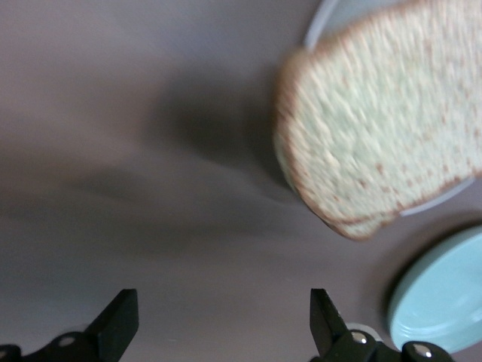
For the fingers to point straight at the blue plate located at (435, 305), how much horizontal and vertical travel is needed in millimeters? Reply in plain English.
Move 244 mm right and 101 mm down to align with the blue plate.
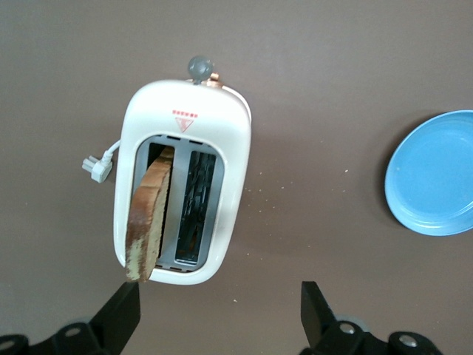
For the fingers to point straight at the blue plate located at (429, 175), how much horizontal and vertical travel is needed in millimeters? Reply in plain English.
Move 311 mm right and 45 mm up to align with the blue plate.
